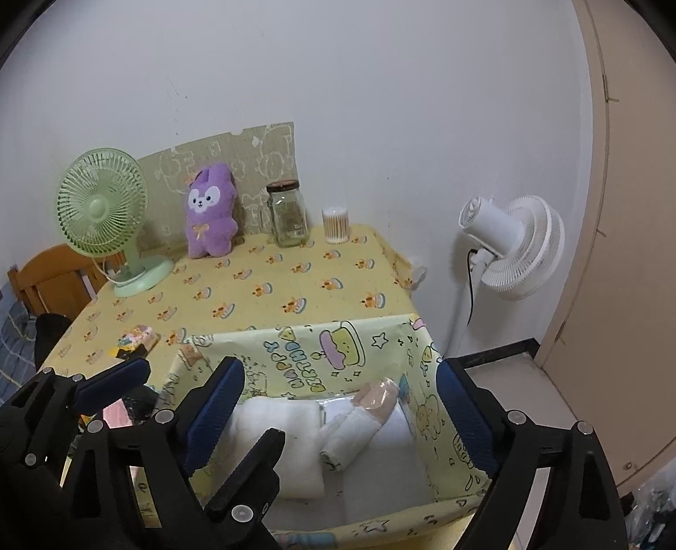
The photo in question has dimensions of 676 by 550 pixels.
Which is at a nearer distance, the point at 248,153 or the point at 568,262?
the point at 248,153

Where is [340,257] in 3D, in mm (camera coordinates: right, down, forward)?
(5, -34, 524)

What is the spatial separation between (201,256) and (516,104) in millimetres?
964

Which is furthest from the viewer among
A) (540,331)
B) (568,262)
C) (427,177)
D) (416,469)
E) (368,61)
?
(540,331)

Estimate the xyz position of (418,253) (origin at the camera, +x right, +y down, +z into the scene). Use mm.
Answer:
(235, -64, 763)

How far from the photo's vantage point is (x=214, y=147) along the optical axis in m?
0.565

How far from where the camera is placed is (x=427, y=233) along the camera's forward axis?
0.737m

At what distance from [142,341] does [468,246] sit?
0.848m

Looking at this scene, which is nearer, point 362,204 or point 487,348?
point 362,204

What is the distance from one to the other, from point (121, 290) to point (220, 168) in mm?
367

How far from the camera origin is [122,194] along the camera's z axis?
36.7cm

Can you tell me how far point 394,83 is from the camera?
1.740 feet

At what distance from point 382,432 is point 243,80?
71.7 cm

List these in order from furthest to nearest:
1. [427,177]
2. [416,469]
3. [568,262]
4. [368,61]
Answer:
[568,262] > [427,177] > [368,61] > [416,469]

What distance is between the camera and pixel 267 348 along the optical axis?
0.655 feet

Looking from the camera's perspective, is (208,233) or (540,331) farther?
(540,331)

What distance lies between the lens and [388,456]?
7.15 inches

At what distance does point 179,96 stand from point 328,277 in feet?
1.946

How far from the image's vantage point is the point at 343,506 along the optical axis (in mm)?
145

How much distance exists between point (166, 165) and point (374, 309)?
63.1cm

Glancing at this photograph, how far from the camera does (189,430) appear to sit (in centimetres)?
6.1

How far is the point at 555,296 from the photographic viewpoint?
0.908 meters

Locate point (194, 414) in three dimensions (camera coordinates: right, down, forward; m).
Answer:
(-0.045, 0.043, 0.068)
